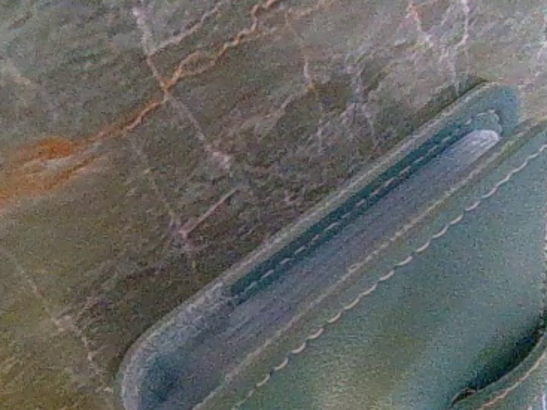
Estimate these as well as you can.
What depth would a depth sensor at the camera report for the surface at (510, 374), in centimeters? 11.0 centimeters.
What depth would a depth sensor at the camera report for the surface at (333, 213), in centimeters? 8.8 centimeters.
What depth would a depth sensor at the camera report for the holder at (391, 312), in centimeters? 8.2 centimeters.
What depth would a depth sensor at the camera report for the surface at (476, 115), in centimeters? 9.9 centimeters.
What depth would a depth sensor at the camera report for the surface at (522, 100), in centimeters? 10.9 centimeters.
What depth would a depth sensor at the camera report for the surface at (87, 339), in centimeters? 7.4 centimeters.
If I'm looking through this camera, how far away is the surface at (312, 78), in centimeters? 7.9 centimeters.
Has the surface at (462, 336) got more than 13 centimeters of space between it and the camera? No.
